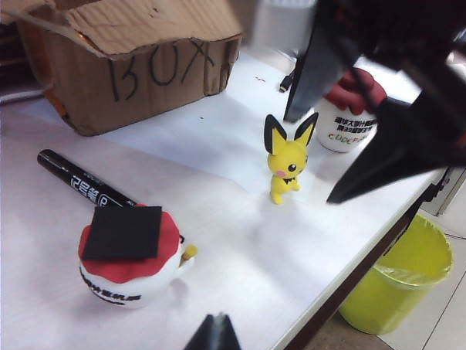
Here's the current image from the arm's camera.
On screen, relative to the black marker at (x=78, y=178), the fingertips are lower.
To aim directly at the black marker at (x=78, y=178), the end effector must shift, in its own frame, down.
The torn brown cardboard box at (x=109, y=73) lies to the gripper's left.
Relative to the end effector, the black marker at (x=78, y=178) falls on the left.
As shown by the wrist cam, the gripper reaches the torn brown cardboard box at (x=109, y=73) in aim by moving up.
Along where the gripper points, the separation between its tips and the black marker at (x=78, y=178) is 169 mm.
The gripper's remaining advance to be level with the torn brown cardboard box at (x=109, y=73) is 242 mm.
